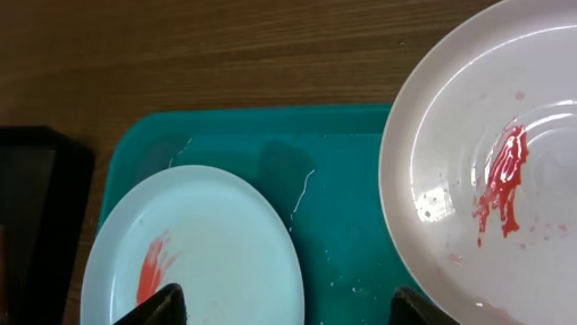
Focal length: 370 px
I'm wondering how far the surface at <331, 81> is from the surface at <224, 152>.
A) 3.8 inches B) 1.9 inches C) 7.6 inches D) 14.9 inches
A)
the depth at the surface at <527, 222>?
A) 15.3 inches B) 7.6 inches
B)
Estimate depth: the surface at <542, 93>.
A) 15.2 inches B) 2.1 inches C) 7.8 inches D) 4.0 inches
C)
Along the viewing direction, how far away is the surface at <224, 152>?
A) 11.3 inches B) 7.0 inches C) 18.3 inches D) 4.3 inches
A)
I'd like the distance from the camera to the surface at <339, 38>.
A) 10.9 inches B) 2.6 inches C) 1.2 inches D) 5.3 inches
A)
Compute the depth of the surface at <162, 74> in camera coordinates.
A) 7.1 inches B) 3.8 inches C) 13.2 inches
C)
